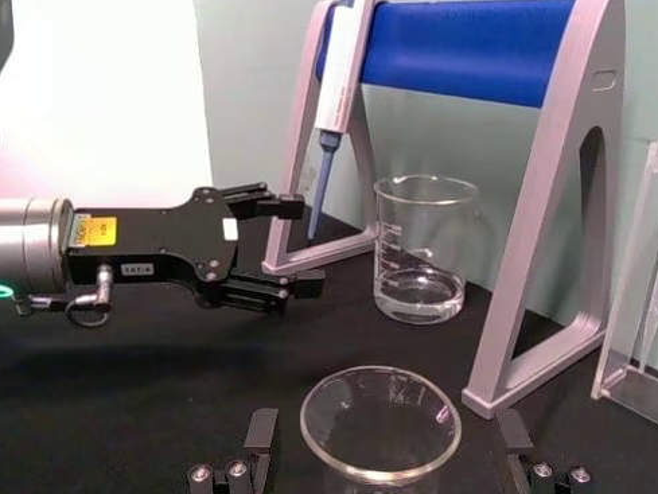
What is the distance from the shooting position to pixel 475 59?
14.61 inches

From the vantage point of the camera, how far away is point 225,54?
3.030ft

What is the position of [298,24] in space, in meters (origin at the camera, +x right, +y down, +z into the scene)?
(-0.041, -0.301, 0.725)

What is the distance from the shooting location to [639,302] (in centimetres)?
37.5

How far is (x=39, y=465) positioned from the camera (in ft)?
1.08

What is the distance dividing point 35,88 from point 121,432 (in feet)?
2.48

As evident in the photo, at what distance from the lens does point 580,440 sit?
33.5 cm

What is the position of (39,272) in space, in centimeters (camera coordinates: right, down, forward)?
(-16.1, 1.4, 30.3)

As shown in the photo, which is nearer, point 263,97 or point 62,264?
point 62,264

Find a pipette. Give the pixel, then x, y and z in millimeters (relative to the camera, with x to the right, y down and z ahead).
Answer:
[339, 69], at (10, -152, 456)

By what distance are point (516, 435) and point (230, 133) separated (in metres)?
0.91

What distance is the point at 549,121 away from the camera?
31.9 cm

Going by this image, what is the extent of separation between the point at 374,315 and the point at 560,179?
22.4cm

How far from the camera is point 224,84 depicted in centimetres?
95.8

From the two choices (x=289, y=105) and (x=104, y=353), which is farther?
(x=289, y=105)

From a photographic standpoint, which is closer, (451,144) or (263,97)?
(451,144)

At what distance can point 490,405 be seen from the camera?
0.35 m

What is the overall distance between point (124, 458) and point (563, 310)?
37.7 centimetres
